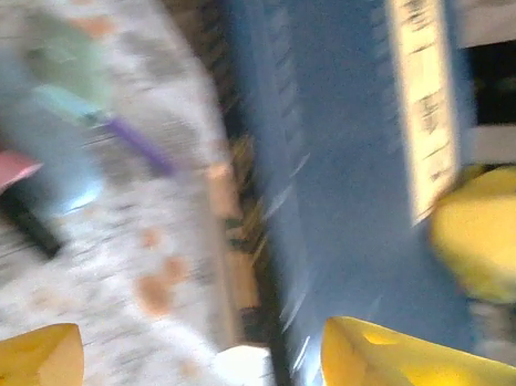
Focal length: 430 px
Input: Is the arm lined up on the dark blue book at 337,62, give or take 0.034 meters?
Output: Nope
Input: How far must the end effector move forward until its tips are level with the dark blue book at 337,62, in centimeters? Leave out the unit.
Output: 4.6
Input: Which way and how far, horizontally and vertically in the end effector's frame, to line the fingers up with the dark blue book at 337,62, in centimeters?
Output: 3.6 right / 5.1 up
